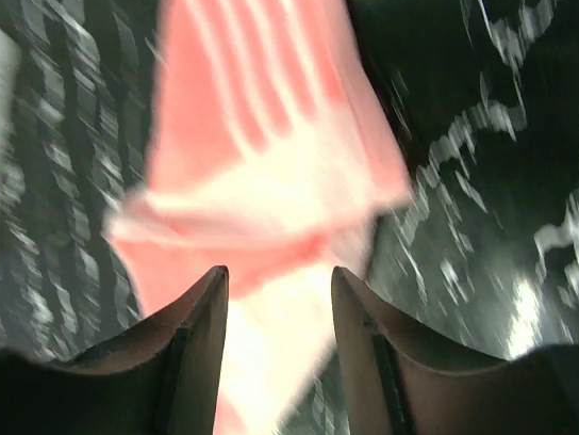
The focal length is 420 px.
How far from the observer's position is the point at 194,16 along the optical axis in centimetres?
24.3

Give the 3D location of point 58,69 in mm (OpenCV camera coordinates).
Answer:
(-179, -114, 317)

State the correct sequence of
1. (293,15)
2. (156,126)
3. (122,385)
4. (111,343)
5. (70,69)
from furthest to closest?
(70,69), (156,126), (293,15), (111,343), (122,385)

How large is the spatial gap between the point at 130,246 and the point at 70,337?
18.0 cm

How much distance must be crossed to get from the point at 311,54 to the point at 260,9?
1.50 inches

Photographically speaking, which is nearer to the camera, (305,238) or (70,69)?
(305,238)

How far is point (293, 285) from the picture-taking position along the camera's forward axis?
10.45 inches

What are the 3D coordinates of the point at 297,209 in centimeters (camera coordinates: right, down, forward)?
(0.5, -0.5, 24.3)

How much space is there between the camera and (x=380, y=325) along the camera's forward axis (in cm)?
9.1

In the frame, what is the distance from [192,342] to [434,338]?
0.052 m

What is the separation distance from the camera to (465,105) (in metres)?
0.189

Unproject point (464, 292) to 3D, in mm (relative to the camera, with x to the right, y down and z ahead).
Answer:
(90, 39, 215)

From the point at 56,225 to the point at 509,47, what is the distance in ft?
1.245

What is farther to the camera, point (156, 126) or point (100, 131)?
point (100, 131)

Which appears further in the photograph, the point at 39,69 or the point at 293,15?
the point at 39,69

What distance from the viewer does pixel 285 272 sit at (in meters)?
0.266

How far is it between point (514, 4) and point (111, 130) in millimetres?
265

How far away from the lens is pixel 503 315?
0.209 m

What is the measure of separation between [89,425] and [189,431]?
44 millimetres

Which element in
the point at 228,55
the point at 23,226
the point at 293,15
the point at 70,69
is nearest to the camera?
the point at 293,15

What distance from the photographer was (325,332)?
0.868ft

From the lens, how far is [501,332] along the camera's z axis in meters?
0.212

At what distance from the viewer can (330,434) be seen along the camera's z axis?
29.2 cm
